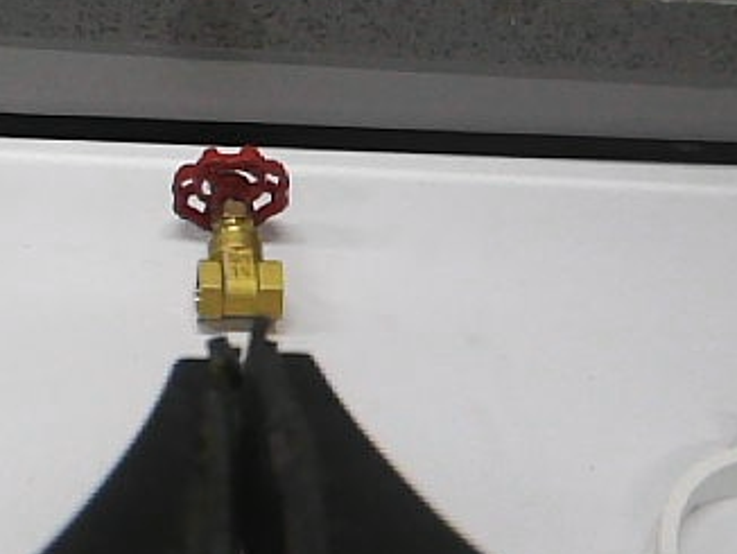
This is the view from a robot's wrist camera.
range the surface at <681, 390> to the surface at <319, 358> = 146 mm.
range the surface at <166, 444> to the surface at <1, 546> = 286 mm.
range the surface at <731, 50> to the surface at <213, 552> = 519 mm.
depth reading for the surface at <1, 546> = 358 mm.
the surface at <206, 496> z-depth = 90 mm.
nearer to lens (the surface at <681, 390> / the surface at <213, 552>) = The surface at <213, 552>.
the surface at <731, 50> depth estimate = 549 mm.
